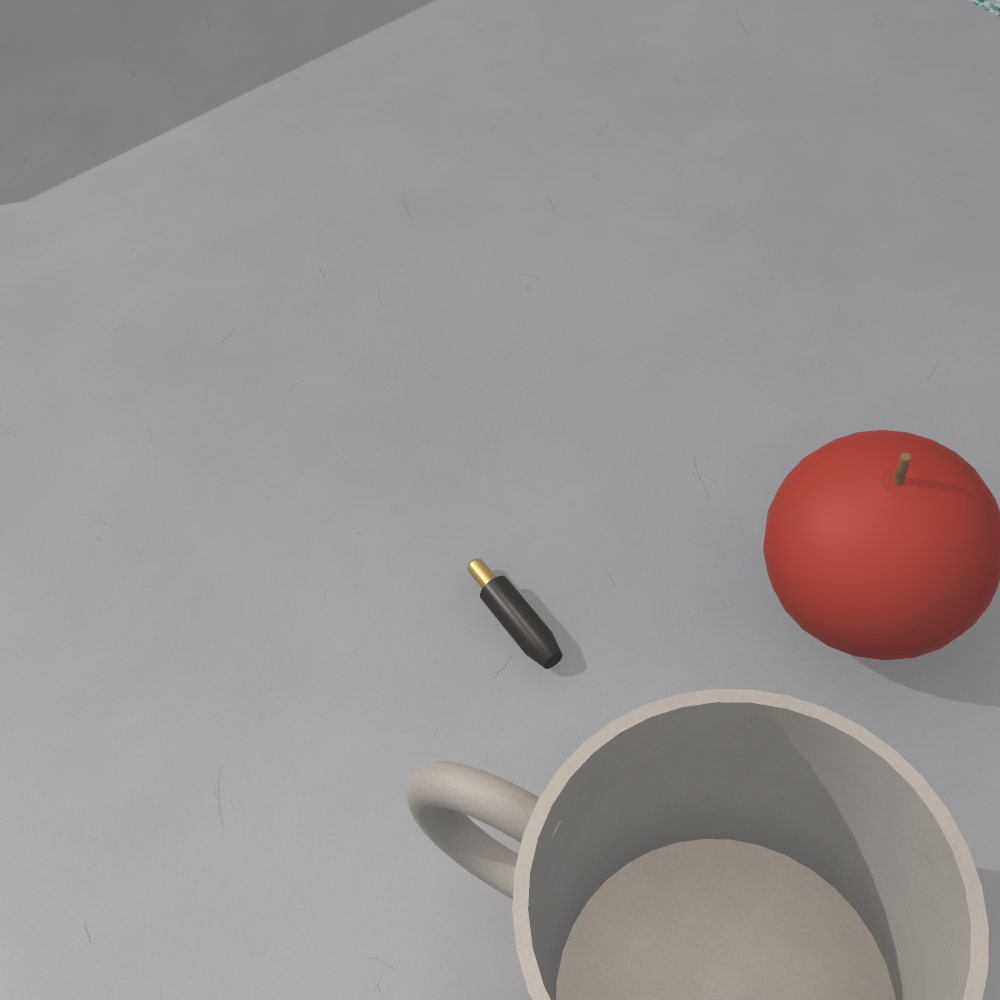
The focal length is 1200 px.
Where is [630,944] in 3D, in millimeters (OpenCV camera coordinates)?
(32, 109, 294)

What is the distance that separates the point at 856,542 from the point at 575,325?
6.19 inches

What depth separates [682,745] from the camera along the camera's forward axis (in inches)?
10.23

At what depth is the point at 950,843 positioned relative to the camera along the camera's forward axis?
223 millimetres

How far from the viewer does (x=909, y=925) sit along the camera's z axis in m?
0.260

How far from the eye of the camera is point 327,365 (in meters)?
0.424

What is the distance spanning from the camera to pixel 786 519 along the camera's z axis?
0.314 meters

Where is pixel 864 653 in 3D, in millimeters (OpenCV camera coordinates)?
(96, 40, 314)

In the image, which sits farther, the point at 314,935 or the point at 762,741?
the point at 314,935

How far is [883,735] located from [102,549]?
0.803 ft

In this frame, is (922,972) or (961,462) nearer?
(922,972)

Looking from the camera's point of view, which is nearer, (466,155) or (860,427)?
(860,427)

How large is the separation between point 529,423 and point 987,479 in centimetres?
14.4

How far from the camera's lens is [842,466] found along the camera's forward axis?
309 mm

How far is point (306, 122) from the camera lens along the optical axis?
50.9cm

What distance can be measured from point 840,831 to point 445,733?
11.3 centimetres

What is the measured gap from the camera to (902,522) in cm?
29.6
